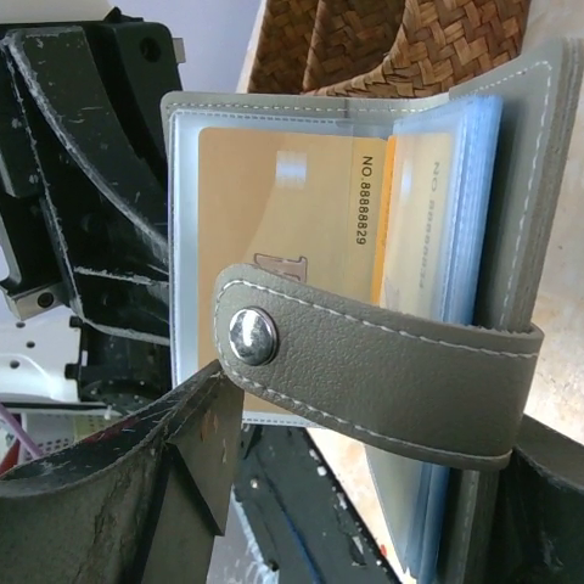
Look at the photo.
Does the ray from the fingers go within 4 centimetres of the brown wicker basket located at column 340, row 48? Yes
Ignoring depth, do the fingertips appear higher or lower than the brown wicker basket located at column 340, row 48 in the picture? Lower
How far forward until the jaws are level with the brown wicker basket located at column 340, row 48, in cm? Approximately 24.7 centimetres
